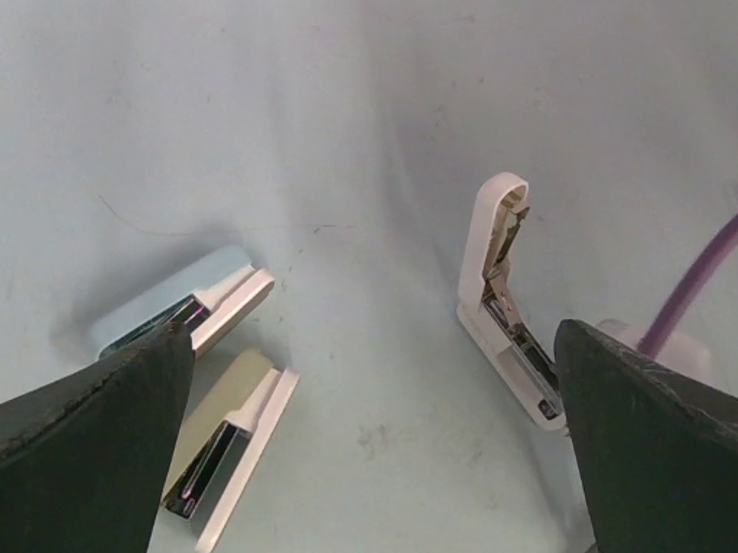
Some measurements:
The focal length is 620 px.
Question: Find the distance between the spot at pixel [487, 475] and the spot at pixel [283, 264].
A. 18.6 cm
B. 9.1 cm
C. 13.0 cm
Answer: A

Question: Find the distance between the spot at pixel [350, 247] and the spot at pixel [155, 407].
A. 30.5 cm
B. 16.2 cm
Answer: A

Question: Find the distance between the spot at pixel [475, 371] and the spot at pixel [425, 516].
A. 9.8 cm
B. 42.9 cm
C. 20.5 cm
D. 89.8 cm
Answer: A

